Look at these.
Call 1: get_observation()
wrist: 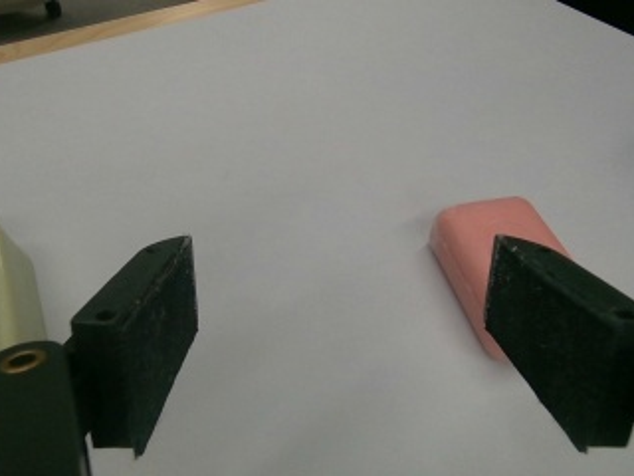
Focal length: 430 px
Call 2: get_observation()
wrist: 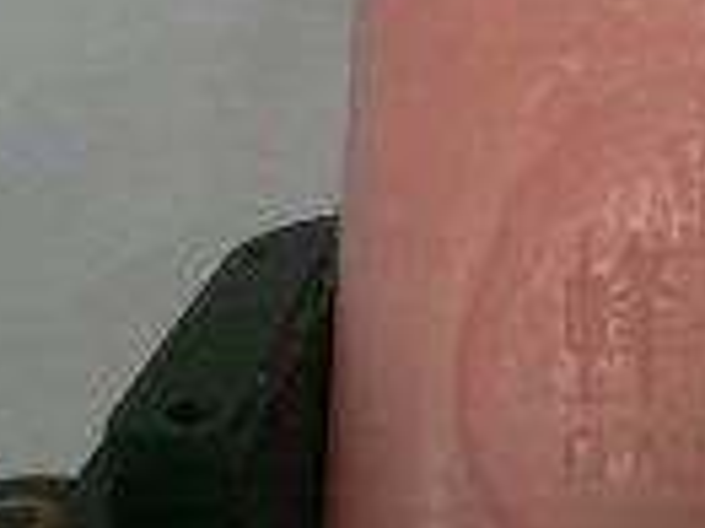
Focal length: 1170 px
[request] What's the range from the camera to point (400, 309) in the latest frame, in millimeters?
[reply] About 79 millimeters from the camera.
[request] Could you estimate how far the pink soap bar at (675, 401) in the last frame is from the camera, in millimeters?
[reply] It's 73 millimeters away.
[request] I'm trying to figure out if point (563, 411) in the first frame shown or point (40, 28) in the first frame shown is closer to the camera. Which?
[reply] Point (563, 411) in the first frame shown is closer to the camera.
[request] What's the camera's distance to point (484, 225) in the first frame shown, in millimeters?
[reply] I'd say 213 millimeters.
